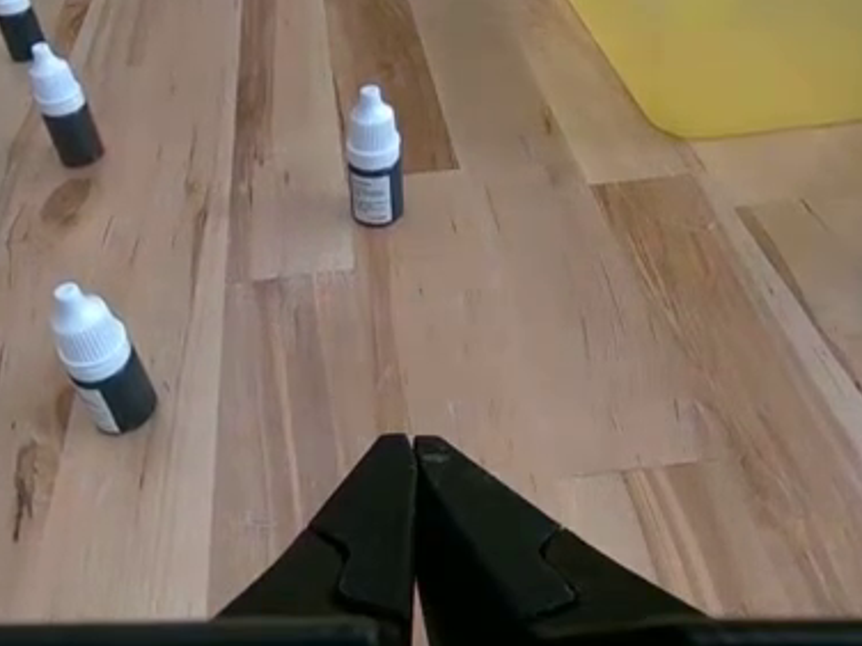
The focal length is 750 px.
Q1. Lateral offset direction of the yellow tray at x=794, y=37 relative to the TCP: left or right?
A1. right

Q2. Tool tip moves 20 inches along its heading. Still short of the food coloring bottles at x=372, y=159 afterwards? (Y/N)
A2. N

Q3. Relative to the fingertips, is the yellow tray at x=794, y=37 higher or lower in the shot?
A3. higher

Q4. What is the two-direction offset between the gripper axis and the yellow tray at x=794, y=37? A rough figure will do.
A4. 0.15 metres to the right, then 0.06 metres up

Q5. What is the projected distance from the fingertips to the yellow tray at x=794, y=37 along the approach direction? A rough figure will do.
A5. 0.18 metres

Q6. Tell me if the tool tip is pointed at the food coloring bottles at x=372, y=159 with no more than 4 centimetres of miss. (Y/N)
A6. Y

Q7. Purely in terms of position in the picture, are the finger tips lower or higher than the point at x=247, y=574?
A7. higher

